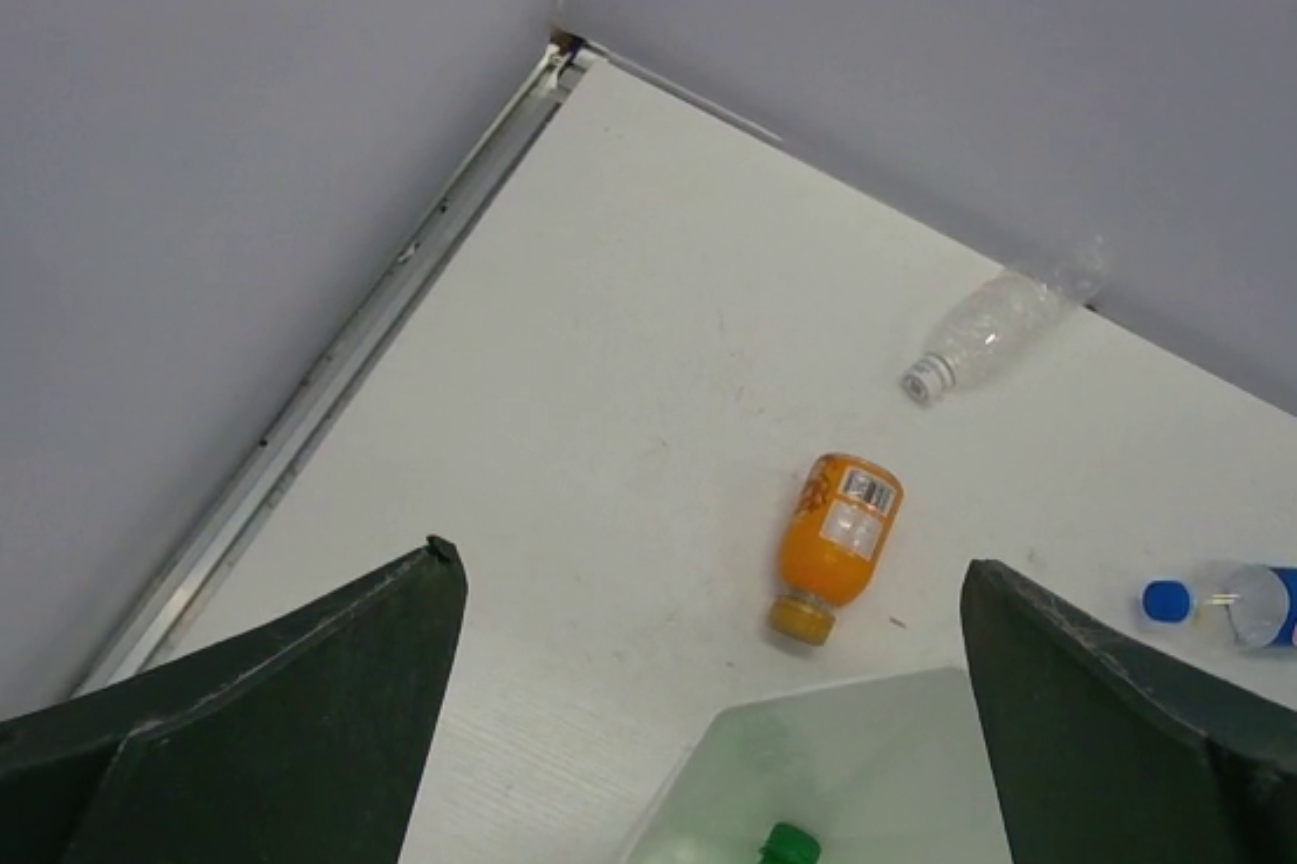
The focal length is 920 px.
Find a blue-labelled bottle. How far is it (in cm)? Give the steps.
Position in the image: (1251, 605)
Opposite edges: (1282, 647), (1283, 567)
Span in the image = sqrt((1283 - 1282)^2 + (647 - 567)^2) = 80 px
Real span: about 5.8 cm
Distance from the camera = focal length * real span / span in the image = 920 * 5.8 / 80 = 66.7 cm
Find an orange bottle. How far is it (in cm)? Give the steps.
Position in the image: (851, 495)
Opposite edges: (795, 638), (865, 462)
Span in the image = sqrt((865 - 795)^2 + (638 - 462)^2) = 189 px
Real span: about 12.0 cm
Distance from the camera = focal length * real span / span in the image = 920 * 12.0 / 189 = 58.4 cm
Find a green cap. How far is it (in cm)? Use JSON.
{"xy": [787, 846], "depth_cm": 49.7}
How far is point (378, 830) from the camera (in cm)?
11.8
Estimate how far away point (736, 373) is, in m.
0.678
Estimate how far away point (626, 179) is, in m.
0.724
